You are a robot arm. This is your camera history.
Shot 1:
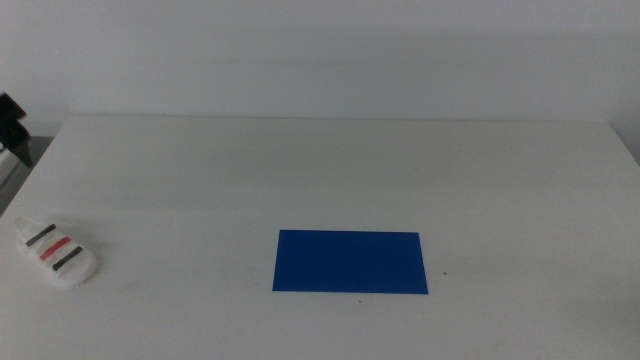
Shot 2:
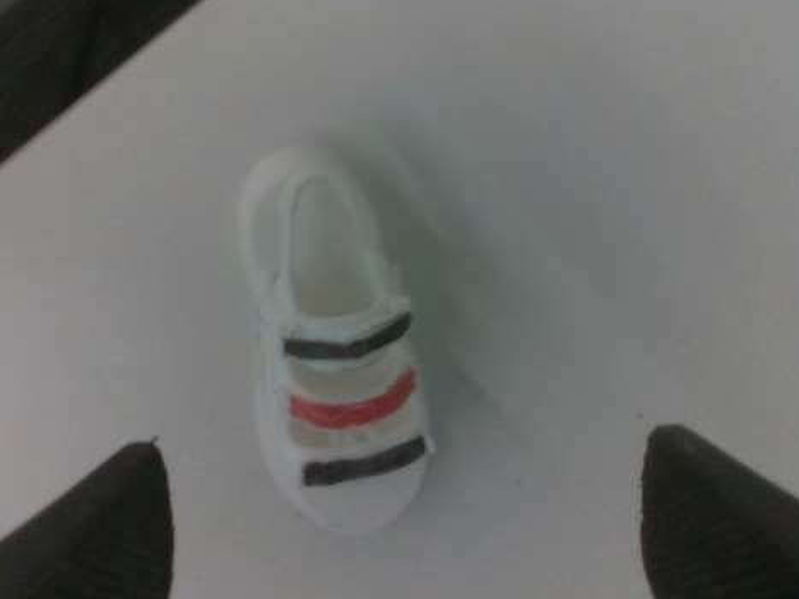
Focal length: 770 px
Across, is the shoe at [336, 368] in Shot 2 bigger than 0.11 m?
no
